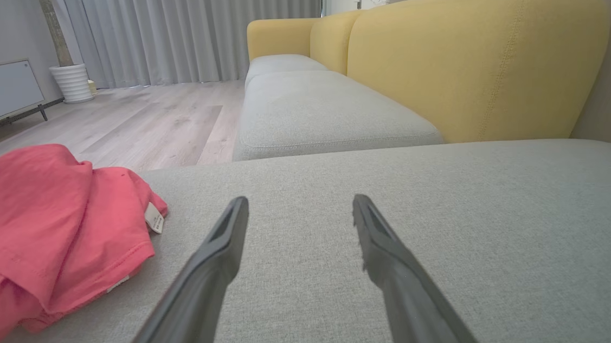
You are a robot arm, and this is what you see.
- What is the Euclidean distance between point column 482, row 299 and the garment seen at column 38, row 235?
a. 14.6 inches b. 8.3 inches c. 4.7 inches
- a
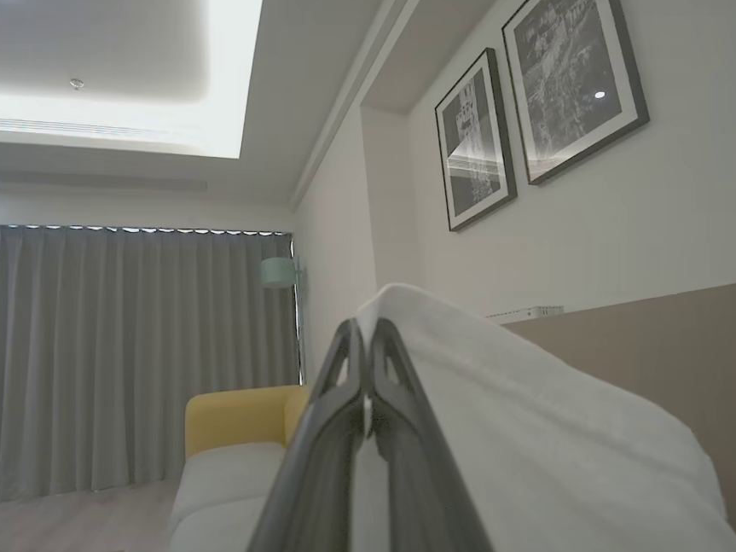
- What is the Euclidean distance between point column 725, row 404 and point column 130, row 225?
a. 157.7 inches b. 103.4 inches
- a
